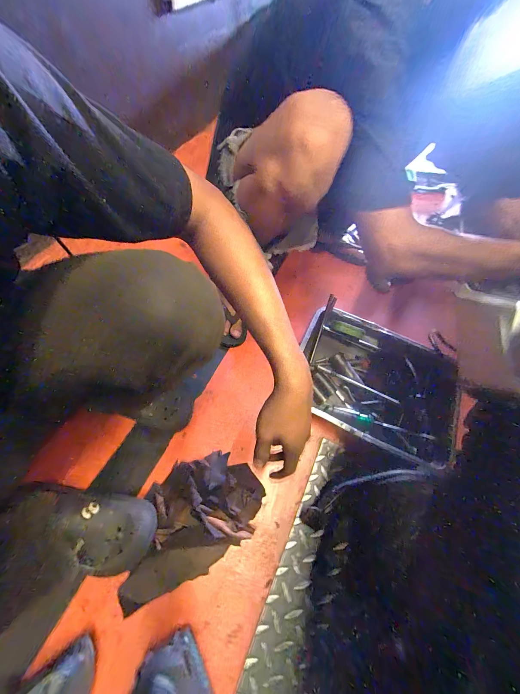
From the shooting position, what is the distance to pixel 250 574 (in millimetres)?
466

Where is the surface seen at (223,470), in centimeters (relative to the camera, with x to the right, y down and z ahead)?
(-7.6, 25.8, 53.1)

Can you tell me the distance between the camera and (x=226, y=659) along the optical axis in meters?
0.411

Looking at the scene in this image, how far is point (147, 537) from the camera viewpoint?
44.2 centimetres

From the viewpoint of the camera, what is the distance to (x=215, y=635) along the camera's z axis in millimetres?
423

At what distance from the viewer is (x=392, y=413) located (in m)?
0.597

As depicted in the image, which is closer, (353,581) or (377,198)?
(353,581)

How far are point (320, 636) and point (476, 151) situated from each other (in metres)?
0.804

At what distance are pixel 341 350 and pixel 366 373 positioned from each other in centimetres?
8.8

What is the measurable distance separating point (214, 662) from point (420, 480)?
46.1cm

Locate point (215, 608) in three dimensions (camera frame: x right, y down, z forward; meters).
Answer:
(-0.078, 0.452, 0.439)

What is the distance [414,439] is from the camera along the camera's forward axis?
568 mm

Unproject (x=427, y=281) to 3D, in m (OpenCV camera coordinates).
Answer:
(0.461, -0.179, 0.700)

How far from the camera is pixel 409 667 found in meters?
0.377

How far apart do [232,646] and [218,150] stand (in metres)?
0.817

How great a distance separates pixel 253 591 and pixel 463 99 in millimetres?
798

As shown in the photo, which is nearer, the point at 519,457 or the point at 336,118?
the point at 336,118

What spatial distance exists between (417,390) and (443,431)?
10.1cm

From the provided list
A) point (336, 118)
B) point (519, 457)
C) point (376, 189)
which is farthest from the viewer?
point (376, 189)

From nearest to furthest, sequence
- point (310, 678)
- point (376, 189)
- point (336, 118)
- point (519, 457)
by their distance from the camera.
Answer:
point (336, 118), point (310, 678), point (519, 457), point (376, 189)

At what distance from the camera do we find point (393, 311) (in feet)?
2.621

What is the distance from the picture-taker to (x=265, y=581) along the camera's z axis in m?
0.462

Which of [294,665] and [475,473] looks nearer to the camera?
[294,665]
